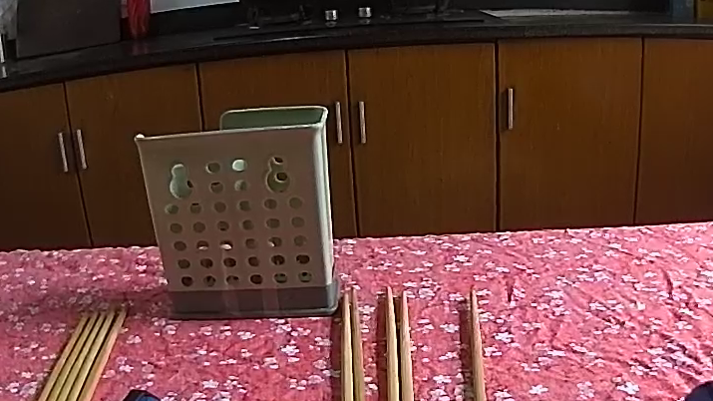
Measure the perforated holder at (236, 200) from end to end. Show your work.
Actual size ≈ 15.7 cm
Endpoints: (230, 111), (243, 316)
Size in pixels = √((243 - 230)² + (316 - 111)²) = 205 px
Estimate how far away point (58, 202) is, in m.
1.519
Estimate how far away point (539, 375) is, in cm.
37.1
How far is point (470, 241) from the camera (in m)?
0.577
